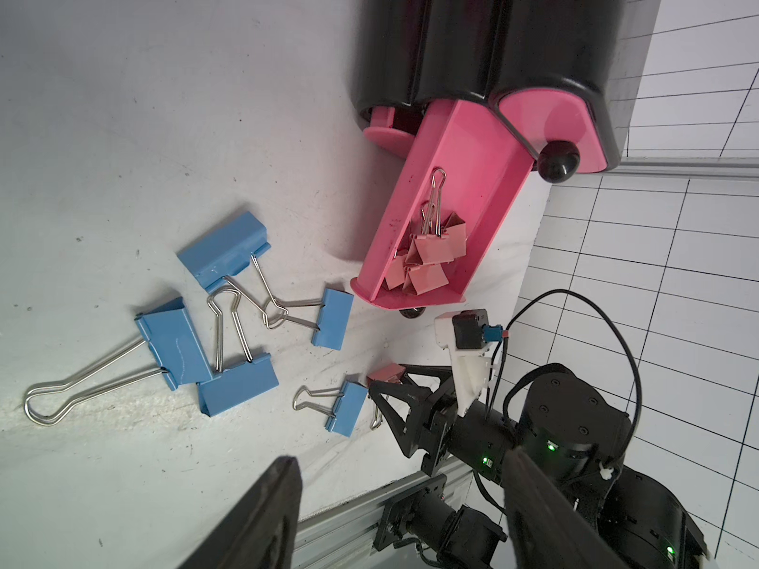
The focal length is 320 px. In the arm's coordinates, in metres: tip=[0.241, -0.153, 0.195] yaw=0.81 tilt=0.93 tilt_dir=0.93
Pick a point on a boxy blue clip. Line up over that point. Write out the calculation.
Boxy blue clip: pixel (349, 396)
Where the gripper would land: (164, 311)
Error right in the image ≈ 0.144 m
Error up in the image ≈ -0.150 m
Image right, in the arm's axes = (cos(yaw), sin(yaw)) = (cos(0.81), sin(0.81)) = (0.689, 0.724)
Image up, in the arm's axes = (-sin(yaw), cos(yaw)) = (-0.724, 0.689)
Move = error right × image right + error up × image up = 0.144 × (0.689, 0.724) + (-0.150) × (-0.724, 0.689) = (0.208, 0.001) m
Target = tip + move = (0.241, -0.153) + (0.208, 0.001) = (0.449, -0.152) m
Distance to move = √(0.208² + 0.001²) = 0.208 m
Lined up before moving (within 0.02 m)? 0.208 ≥ 0.02, so no
